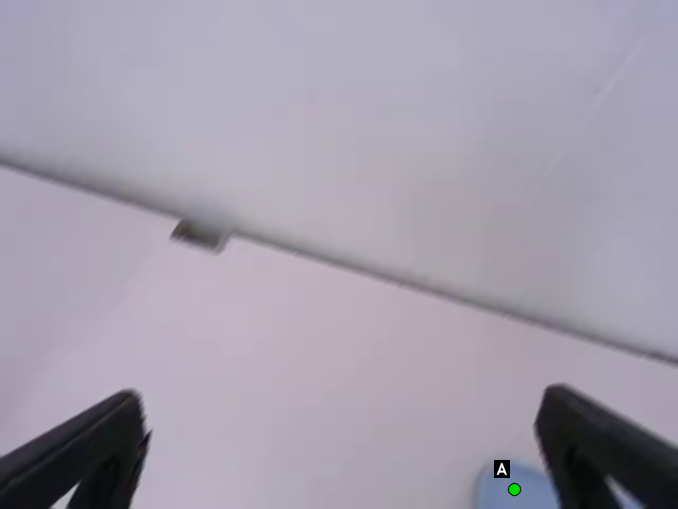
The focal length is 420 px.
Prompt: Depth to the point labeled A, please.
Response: about 37.7 cm

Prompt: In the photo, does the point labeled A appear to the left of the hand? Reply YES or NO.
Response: NO

